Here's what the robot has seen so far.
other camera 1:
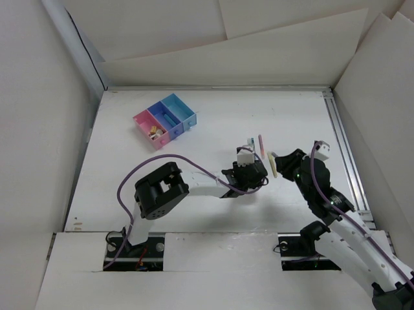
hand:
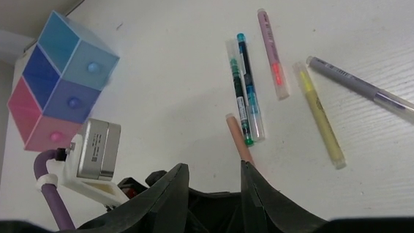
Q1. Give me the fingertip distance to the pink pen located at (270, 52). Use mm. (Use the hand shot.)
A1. 224

